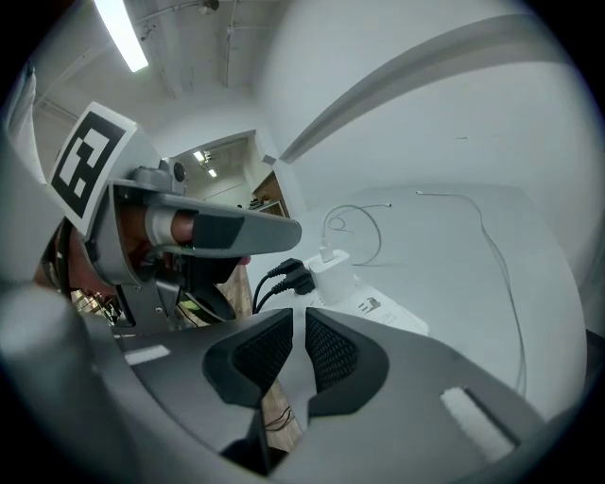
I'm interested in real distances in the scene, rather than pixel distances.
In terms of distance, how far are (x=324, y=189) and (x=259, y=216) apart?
192.4cm

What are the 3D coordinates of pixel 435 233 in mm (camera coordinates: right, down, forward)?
(297, -15, 251)

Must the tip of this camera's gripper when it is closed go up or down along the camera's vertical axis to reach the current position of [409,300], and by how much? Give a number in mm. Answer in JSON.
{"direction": "down", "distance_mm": 26}

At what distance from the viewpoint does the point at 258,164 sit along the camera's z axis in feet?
12.746

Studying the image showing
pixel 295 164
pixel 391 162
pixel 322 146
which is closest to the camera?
pixel 391 162

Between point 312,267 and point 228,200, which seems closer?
point 312,267

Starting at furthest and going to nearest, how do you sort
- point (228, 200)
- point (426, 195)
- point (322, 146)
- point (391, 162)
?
point (228, 200)
point (322, 146)
point (391, 162)
point (426, 195)

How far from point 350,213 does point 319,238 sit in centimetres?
23.0

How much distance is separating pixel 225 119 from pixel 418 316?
131.13 inches

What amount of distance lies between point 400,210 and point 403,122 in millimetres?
763

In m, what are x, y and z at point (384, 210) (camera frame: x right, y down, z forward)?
(0.303, -0.109, 0.482)

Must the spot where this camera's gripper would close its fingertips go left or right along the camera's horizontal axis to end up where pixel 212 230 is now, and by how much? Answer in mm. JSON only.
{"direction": "left", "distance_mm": 47}

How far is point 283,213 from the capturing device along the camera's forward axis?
4314 mm

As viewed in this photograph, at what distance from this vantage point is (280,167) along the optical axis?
8.355 ft

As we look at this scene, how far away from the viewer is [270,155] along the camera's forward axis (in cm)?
244.9

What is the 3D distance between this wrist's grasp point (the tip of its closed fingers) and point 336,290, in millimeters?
69

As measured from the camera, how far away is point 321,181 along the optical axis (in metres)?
1.847

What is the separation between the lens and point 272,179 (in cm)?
387.9

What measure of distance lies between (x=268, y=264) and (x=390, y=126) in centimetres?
116.3

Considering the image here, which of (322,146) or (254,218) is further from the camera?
(322,146)

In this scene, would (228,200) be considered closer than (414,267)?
No

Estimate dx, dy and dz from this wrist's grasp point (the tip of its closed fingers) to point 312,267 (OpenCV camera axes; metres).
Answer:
(0.018, -0.021, 0.056)

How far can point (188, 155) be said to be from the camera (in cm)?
205.4

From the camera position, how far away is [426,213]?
345 millimetres

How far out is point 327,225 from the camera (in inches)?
20.83

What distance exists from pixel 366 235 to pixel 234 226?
1.118ft

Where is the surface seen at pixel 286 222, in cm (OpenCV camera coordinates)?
(-1.2, -1.3, 10.8)
